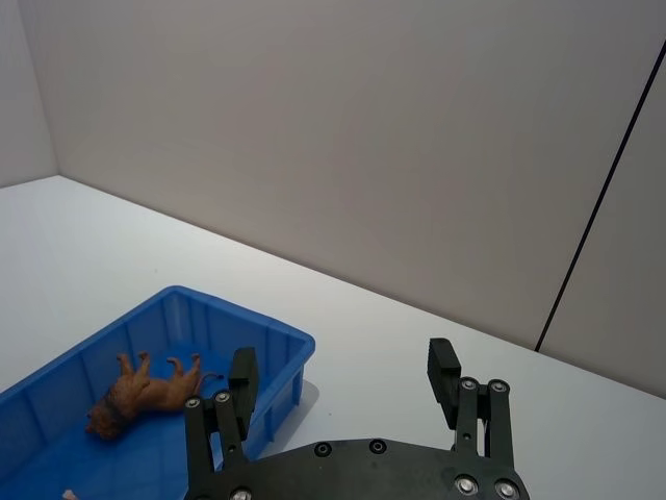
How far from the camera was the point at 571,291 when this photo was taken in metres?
0.46

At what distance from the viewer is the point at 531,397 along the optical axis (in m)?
0.43

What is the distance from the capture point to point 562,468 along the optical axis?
0.36 meters

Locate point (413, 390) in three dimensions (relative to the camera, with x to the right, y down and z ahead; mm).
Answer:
(86, 146, 429)

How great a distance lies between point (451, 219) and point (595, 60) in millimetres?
208

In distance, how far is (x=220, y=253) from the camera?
648mm

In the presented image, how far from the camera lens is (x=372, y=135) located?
1.657ft

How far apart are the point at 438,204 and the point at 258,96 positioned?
286 millimetres

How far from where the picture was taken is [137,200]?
2.568ft

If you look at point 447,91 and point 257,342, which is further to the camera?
point 447,91

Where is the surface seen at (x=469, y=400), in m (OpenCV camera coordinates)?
(0.046, 0.050, 0.136)

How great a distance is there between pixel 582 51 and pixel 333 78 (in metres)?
0.26

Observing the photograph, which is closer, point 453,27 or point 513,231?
point 453,27

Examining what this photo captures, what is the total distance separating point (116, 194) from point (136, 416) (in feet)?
1.88

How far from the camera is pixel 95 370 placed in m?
0.36

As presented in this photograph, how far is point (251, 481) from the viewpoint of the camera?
10.6cm

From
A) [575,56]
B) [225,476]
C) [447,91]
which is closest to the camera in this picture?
[225,476]

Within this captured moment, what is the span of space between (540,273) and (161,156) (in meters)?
0.61

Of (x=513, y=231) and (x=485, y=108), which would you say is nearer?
(x=485, y=108)

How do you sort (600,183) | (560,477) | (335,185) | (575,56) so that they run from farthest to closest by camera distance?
(335,185)
(600,183)
(575,56)
(560,477)

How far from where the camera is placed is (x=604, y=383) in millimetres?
459

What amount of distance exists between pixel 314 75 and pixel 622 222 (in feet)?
1.25

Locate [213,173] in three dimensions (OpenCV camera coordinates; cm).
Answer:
(-18.9, -12.4, 66.0)
